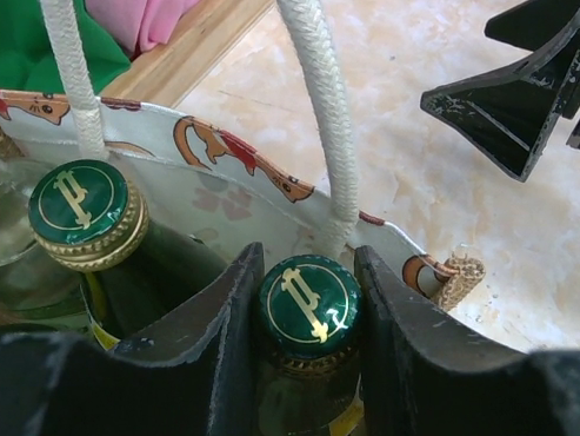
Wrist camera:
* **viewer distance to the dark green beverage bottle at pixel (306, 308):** 9.5 centimeters
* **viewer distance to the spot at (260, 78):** 38.0 centimeters
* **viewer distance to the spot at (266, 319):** 8.9 centimeters
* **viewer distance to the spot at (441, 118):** 27.8 centimeters
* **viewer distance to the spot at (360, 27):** 40.8 centimeters
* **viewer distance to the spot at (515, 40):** 31.2 centimeters
